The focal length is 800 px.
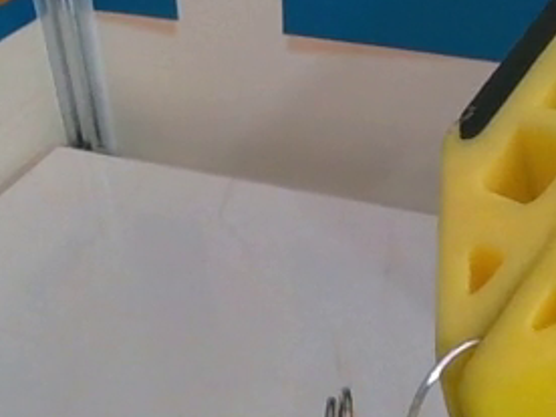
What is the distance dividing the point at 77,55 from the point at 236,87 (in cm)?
17.4

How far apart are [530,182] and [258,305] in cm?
53.1

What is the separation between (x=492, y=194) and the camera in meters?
0.097

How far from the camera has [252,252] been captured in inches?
26.82

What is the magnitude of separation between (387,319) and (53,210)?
0.336 meters

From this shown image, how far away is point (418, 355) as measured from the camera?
1.873ft

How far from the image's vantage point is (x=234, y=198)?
2.460 ft

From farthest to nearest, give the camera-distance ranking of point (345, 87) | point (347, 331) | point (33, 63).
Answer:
point (33, 63)
point (345, 87)
point (347, 331)

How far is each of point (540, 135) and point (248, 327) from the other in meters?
0.520

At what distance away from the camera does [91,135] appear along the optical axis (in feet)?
2.904

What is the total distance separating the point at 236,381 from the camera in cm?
55.9

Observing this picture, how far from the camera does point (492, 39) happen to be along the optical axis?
26.45 inches

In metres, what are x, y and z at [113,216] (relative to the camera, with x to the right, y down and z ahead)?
(-0.150, 0.007, 0.735)

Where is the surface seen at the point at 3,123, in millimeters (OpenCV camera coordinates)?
(-268, -83, 785)

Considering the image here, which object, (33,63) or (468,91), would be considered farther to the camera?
(33,63)

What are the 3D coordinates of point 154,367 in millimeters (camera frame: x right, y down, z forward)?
(-88, 114, 575)

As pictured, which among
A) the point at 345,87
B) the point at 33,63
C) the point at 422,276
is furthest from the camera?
the point at 33,63

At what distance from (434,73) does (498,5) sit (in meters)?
0.086

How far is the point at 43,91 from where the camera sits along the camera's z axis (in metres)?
0.833

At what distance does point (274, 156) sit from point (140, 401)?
348 millimetres

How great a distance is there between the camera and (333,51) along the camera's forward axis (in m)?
0.737

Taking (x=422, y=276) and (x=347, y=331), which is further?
(x=422, y=276)

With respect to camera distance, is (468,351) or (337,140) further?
(337,140)
